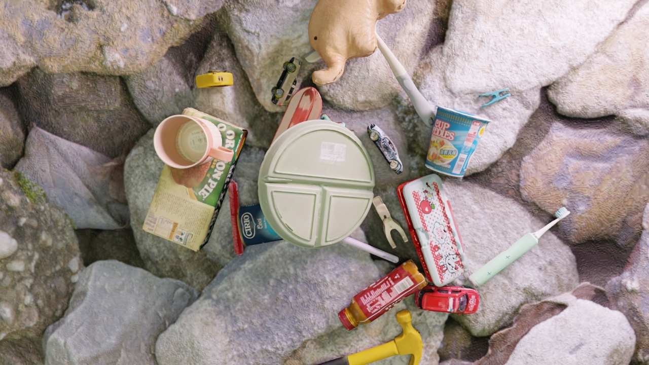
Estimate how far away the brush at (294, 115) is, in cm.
83.4
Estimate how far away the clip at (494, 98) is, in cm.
84.6
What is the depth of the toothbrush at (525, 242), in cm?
87.1
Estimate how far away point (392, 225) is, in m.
0.853
